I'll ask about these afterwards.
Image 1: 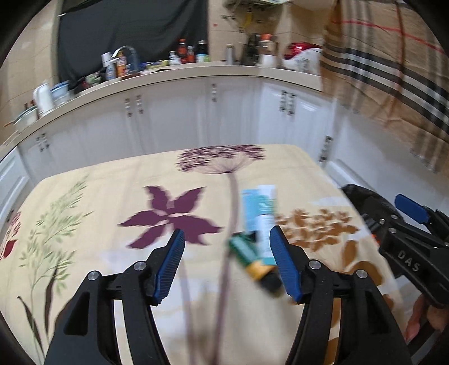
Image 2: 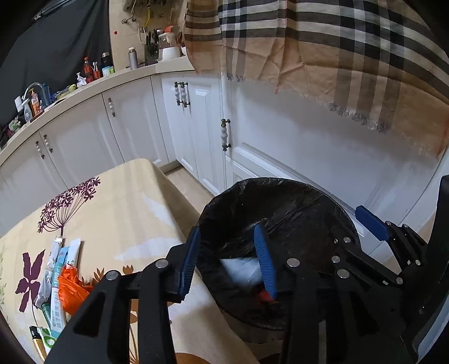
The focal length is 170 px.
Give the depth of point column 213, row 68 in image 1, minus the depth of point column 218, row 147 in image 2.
13.2 cm
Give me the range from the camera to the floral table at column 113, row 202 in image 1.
23.0 cm
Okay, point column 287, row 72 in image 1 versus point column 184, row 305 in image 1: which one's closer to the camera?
point column 184, row 305 in image 1
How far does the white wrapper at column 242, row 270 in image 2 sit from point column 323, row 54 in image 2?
39.1 cm
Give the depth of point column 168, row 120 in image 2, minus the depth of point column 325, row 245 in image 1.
81.2 cm
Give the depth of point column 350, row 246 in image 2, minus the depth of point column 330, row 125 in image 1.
-45.2 cm
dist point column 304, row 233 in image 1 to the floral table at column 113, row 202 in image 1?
28.2 cm
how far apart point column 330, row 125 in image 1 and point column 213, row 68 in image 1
68.5 cm
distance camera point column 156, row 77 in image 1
72.7 cm
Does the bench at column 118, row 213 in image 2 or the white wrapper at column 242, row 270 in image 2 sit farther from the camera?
the white wrapper
